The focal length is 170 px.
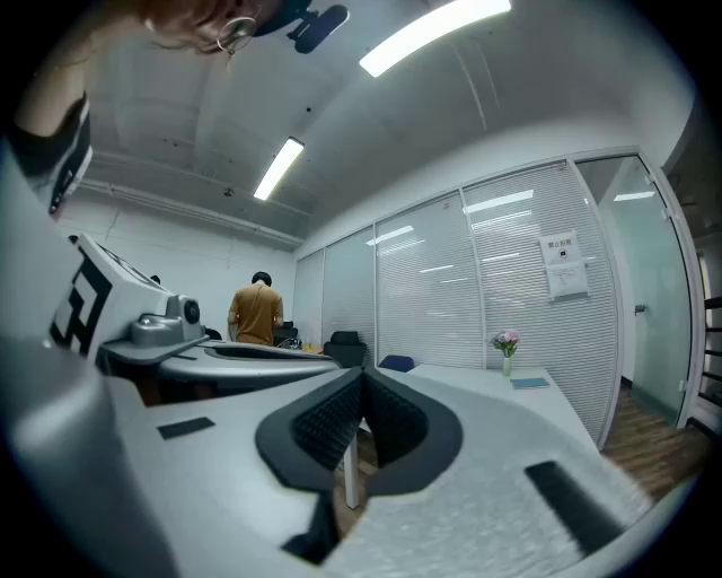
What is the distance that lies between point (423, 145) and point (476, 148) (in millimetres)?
719

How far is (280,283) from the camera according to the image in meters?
3.387

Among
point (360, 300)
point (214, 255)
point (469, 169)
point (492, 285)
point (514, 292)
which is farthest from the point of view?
point (214, 255)

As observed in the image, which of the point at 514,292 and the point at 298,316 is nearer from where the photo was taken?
the point at 514,292

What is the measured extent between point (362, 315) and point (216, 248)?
10.086 feet

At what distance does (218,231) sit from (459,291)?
13.383 ft

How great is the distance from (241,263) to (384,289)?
2885mm

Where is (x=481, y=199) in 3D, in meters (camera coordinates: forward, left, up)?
(1.272, -1.066, 0.782)

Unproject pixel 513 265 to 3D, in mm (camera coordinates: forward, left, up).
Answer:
(1054, -1151, 149)

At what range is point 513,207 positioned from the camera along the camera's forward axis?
3.490 feet

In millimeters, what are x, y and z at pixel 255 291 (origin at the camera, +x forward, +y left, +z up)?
(1351, 952, -58)

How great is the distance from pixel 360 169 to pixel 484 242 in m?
2.324

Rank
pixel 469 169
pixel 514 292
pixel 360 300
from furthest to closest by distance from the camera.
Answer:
pixel 360 300
pixel 469 169
pixel 514 292

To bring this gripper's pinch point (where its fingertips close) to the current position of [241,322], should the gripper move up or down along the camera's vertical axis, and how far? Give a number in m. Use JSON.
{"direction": "down", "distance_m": 0.271}

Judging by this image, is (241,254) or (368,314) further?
(241,254)

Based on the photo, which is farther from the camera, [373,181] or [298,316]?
[298,316]

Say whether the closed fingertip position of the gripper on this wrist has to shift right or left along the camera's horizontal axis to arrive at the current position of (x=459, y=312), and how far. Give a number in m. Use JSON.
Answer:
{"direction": "right", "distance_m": 0.812}

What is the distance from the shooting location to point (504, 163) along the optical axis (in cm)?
109.4

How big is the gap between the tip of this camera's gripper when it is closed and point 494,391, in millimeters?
1048

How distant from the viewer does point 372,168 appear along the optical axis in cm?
233.4

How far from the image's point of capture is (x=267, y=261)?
3305 millimetres

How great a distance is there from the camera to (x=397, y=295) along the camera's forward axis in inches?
69.35

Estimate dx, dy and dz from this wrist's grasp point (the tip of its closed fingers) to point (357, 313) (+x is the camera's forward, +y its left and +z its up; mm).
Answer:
(2011, 77, -299)

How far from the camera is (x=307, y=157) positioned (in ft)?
7.899

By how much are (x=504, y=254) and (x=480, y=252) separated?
20.4cm

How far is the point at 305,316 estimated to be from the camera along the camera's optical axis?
9.883 ft

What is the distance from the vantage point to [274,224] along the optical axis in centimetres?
334.0
